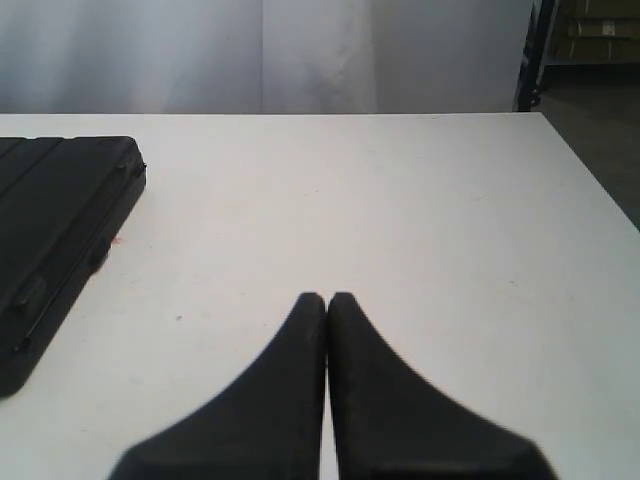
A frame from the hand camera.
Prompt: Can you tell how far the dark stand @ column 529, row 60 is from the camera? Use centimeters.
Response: approx. 83.5 cm

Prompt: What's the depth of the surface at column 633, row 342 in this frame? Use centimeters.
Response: approx. 34.0 cm

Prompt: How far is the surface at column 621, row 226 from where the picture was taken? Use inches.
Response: approx. 17.7 in

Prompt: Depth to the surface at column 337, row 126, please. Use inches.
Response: approx. 25.2 in

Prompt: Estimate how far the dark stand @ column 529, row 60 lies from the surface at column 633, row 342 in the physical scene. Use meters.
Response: approx. 0.623 m

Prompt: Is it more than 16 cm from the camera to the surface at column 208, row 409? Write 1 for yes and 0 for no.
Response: 0

